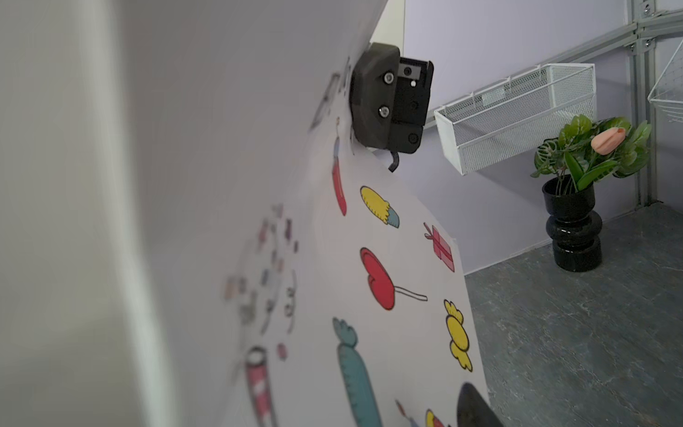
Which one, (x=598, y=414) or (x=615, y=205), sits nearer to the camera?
(x=598, y=414)

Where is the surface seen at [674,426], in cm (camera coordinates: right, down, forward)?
(43.3, 25.9, 34.5)

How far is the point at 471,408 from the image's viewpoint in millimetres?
77

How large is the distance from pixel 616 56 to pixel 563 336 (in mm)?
567

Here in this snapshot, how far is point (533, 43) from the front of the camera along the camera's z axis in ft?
2.069

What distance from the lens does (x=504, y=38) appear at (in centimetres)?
63.3

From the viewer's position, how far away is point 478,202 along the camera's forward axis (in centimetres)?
73.4

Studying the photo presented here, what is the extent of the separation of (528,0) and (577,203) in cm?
39.6

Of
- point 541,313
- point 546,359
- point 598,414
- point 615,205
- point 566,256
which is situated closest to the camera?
point 598,414

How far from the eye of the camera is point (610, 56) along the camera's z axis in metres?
0.619

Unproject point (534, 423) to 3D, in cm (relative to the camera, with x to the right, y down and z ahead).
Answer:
(29.3, 29.7, 42.6)

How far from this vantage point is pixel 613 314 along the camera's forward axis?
0.503 meters

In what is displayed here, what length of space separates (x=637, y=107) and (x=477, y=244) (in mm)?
454

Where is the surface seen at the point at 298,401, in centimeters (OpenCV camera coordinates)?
(-1.1, 4.9, 8.6)

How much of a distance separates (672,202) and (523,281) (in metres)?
0.392

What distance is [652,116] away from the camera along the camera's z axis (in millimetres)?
634

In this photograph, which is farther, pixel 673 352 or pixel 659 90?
pixel 659 90

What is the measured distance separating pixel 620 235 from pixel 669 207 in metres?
0.141

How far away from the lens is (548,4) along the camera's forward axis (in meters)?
0.605

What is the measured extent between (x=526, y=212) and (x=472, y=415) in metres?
0.783

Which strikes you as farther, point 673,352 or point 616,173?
point 616,173

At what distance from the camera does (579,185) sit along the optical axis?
537mm

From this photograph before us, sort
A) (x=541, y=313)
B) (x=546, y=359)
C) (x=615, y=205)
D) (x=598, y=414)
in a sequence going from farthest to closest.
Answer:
(x=615, y=205)
(x=541, y=313)
(x=546, y=359)
(x=598, y=414)
